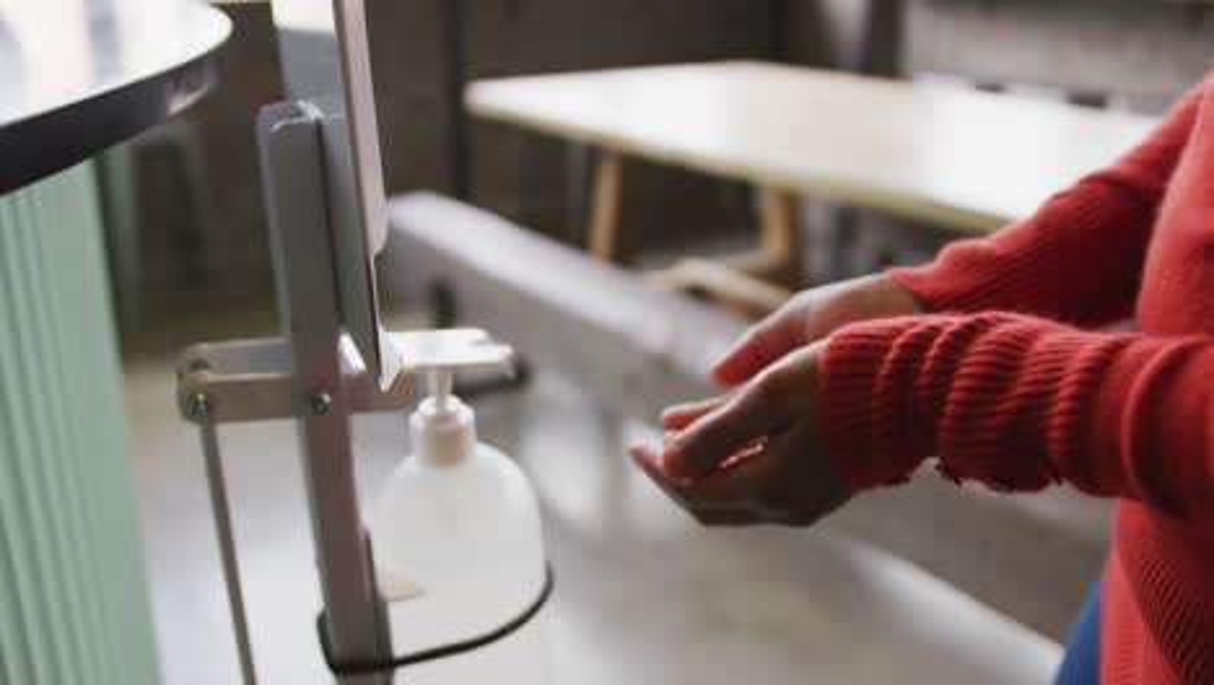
The table leg near (605, 208) measures 0.05 metres across.
When the table leg near (605, 208) and the metal bracket near (271, 382) are compared by camera distance, the farther is the table leg.
The direct distance between the metal bracket near (271, 382) and the table leg near (605, 208) works out to 2.68 metres.
